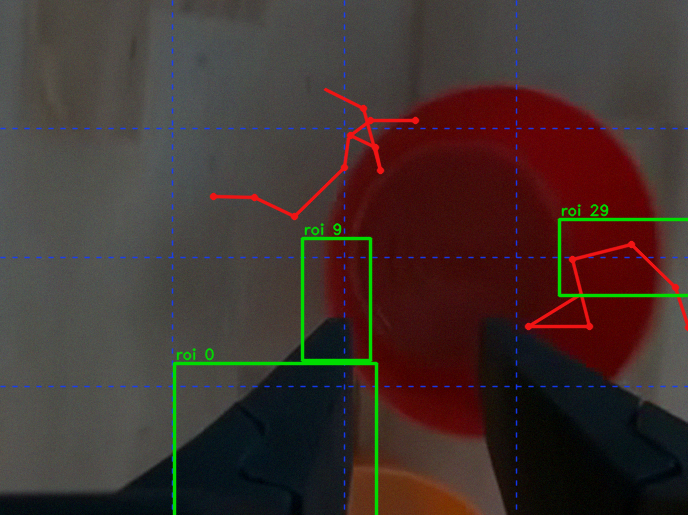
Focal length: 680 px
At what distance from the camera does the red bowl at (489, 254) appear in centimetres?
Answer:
26.4
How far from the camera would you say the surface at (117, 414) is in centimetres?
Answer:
25.4
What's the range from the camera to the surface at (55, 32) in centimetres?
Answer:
24.1
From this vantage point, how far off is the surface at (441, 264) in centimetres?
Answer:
26.2
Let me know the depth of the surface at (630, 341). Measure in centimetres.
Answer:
23.2
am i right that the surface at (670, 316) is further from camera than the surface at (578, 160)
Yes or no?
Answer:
Yes.
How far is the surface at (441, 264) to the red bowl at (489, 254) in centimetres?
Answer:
2.0
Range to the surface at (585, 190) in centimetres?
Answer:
25.1
